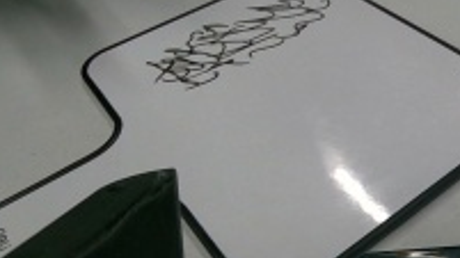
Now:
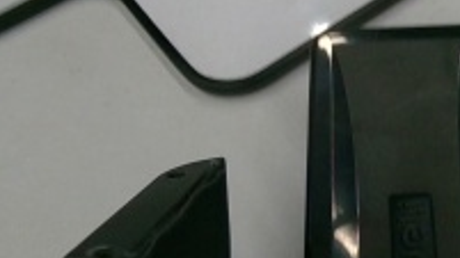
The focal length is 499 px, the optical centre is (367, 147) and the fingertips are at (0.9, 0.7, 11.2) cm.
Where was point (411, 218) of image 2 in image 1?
out of view
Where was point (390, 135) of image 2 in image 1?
out of view
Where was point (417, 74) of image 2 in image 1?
out of view
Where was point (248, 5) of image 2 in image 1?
[292, 217]
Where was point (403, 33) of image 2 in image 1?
[433, 252]
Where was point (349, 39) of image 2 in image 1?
out of view
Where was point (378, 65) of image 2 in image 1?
out of view
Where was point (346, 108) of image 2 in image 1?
out of view
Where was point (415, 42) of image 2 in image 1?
out of view
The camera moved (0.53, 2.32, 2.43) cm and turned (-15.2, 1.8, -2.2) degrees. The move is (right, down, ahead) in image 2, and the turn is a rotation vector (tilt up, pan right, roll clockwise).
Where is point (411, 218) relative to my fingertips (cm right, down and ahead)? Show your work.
In image 1: out of view, so can't triangulate
Estimated depth ≈ 11.2 cm
Right of the camera = (x - centre x) × depth / focal length = (411 - 367) × 11.2 / 499 = 1.0 cm
Down from the camera = (y - centre y) × depth / focal length = (218 - 147) × 11.2 / 499 = 1.6 cm
From the fingertips = (right, down, depth) - fingertips = (1.0, 1.6, 11.2) - (0.9, 0.7, 11.2) = (0.1, 0.9, 0.0) cm
Between the fingers? yes
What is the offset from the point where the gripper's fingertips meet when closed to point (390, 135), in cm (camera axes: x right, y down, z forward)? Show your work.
In image 1: out of view, so can't triangulate
Estimated depth ≈ 12.2 cm
Right of the camera = (x - centre x) × depth / focal length = (390 - 367) × 12.2 / 499 = 0.6 cm
Down from the camera = (y - centre y) × depth / focal length = (135 - 147) × 12.2 / 499 = -0.3 cm
From the fingertips = (right, down, depth) - fingertips = (0.6, -0.3, 12.2) - (0.9, 0.7, 11.2) = (-0.3, -1.0, 1.0) cm
Between the fingers? maybe
